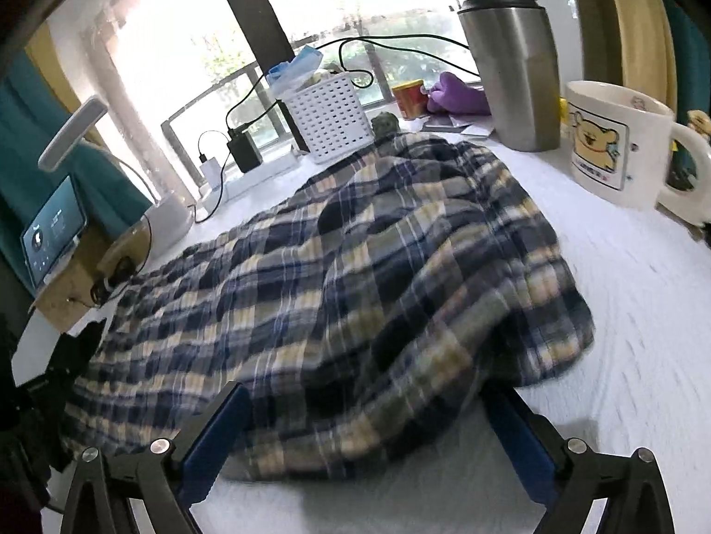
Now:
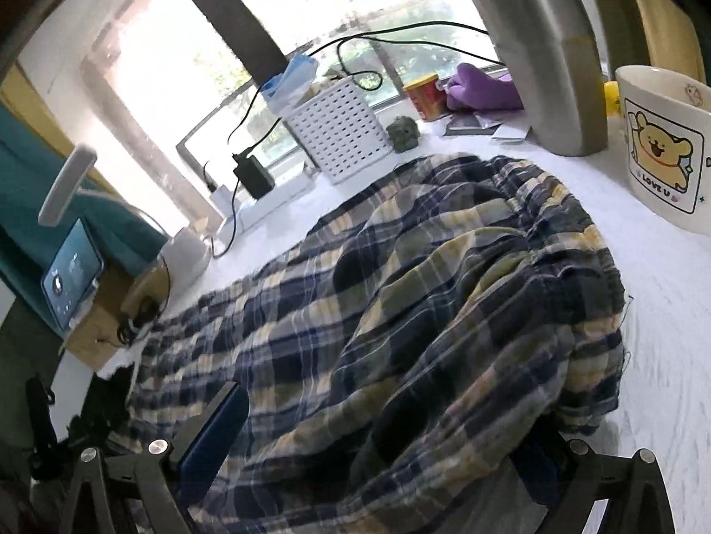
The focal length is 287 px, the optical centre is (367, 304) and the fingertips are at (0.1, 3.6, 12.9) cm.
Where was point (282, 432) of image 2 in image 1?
[263, 344]
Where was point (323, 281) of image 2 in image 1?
[309, 226]
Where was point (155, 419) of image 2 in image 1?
[128, 358]
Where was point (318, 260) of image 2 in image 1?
[305, 210]
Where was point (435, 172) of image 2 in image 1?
[409, 148]
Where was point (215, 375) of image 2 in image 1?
[199, 307]
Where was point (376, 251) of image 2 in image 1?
[354, 203]
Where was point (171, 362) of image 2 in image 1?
[151, 304]
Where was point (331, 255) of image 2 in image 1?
[316, 207]
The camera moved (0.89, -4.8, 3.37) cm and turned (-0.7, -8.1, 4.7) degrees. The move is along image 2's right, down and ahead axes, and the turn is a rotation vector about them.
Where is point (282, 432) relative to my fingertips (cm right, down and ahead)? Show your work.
In image 1: (263, 344)
Lens distortion: too large to triangulate
Estimated depth ≈ 13.8 cm
Right of the camera ≈ -4.5 cm
Down from the camera ≈ 6.8 cm
Offset = (right, down, depth) - fingertips = (-4.5, 6.8, 13.8) - (0.1, 3.6, 12.9) = (-4.6, 3.2, 0.9) cm
Between the fingers? no
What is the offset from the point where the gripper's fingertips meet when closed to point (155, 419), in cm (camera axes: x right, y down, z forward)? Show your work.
In image 1: (128, 358)
Lens distortion: too large to triangulate
Estimated depth ≈ 22.1 cm
Right of the camera ≈ -22.2 cm
Down from the camera ≈ 12.0 cm
Offset = (right, down, depth) - fingertips = (-22.2, 12.0, 22.1) - (0.1, 3.6, 12.9) = (-22.3, 8.4, 9.2) cm
Between the fingers? no
